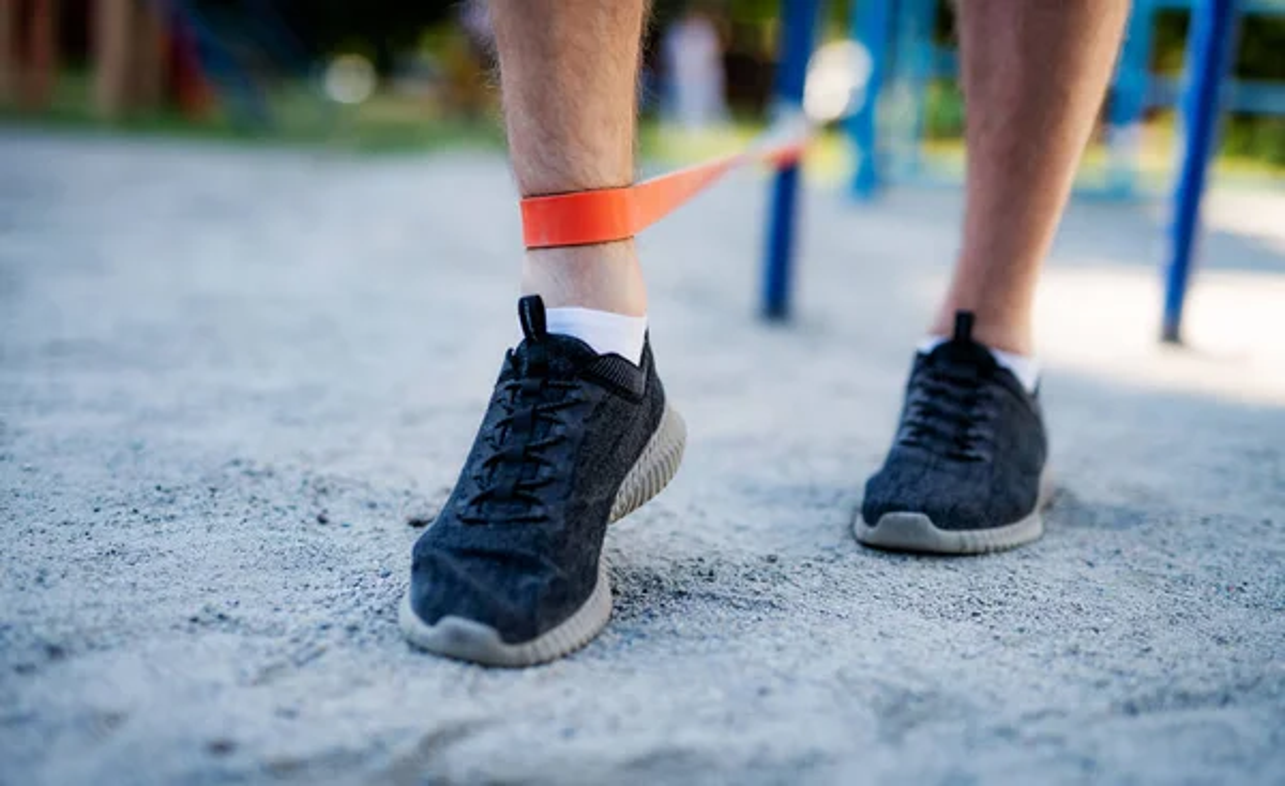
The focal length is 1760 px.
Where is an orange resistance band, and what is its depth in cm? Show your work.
Location: (637, 200)
Endpoints: (523, 236), (806, 144)
Apparent span = sqrt((806 - 523)^2 + (236 - 144)^2) = 298 px
True span: about 18.0 cm
Depth = focal length * true span / apparent span = 1760 * 18.0 / 298 = 106.3 cm
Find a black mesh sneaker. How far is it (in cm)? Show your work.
Location: (542, 504)
Endpoints: (465, 658), (611, 358)
Apparent span = sqrt((611 - 465)^2 + (658 - 358)^2) = 334 px
True span: about 19.1 cm
Depth = focal length * true span / apparent span = 1760 * 19.1 / 334 = 100.6 cm
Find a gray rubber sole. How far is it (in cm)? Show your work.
Location: (598, 600)
Endpoints: (467, 660), (686, 442)
Apparent span = sqrt((686 - 467)^2 + (660 - 442)^2) = 309 px
True span: about 17.2 cm
Depth = focal length * true span / apparent span = 1760 * 17.2 / 309 = 98.0 cm
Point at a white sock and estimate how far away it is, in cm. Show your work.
Location: (1003, 358)
Endpoints: (921, 341), (1037, 373)
Apparent span = sqrt((1037 - 921)^2 + (373 - 341)^2) = 120 px
True span: about 8.5 cm
Depth = focal length * true span / apparent span = 1760 * 8.5 / 120 = 124.7 cm
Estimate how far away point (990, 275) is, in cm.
123.8
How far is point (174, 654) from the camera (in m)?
0.950
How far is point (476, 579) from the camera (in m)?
0.969
